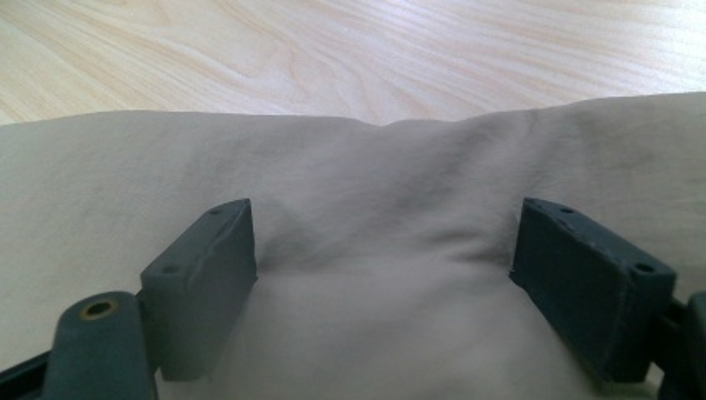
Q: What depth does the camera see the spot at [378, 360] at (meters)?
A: 0.088 meters or so.
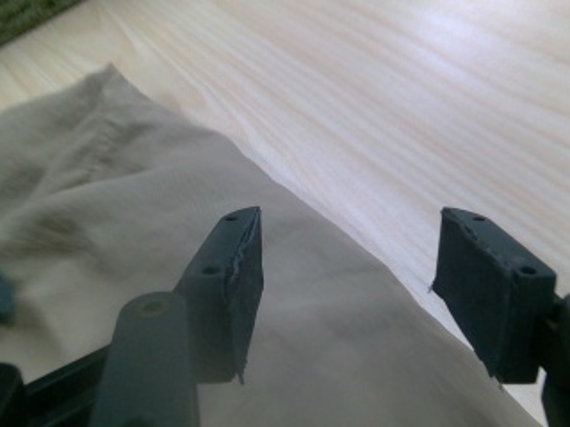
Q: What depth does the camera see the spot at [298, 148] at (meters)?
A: 0.190 meters or so.
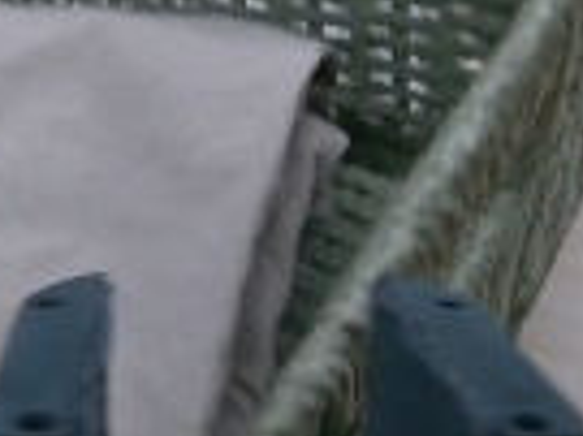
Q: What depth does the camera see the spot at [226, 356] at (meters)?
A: 0.216 meters or so.
